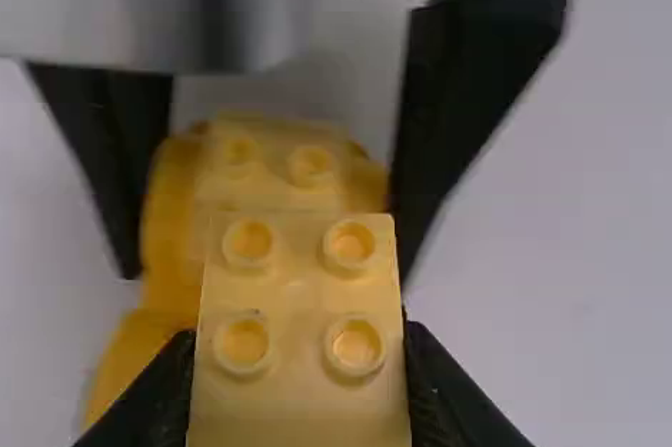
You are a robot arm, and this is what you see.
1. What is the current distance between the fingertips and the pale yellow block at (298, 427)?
About 0.6 in.
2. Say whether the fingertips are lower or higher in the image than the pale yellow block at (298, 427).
Higher.
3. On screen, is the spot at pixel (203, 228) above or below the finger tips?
Above.
